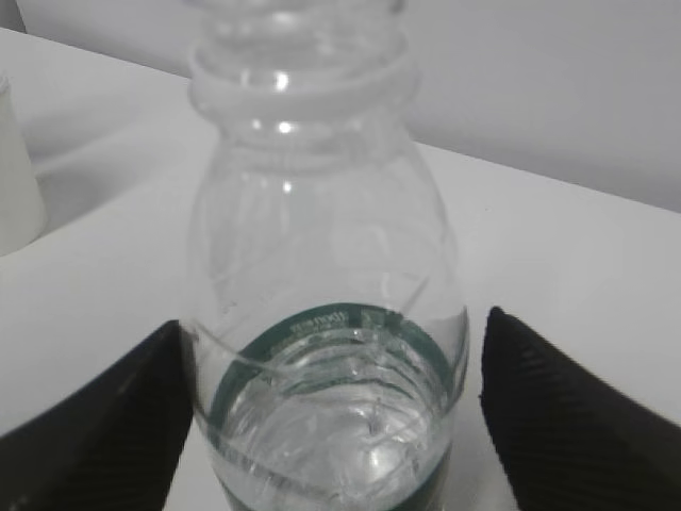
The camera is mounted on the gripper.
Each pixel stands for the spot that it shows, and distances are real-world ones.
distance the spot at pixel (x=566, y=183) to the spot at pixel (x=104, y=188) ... 0.31 metres
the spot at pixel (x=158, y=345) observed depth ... 0.10 metres
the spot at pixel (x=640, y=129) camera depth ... 0.32 metres
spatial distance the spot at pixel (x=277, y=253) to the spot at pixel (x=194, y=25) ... 0.30 metres
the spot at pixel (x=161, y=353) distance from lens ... 0.10 metres
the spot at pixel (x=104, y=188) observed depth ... 0.36 metres
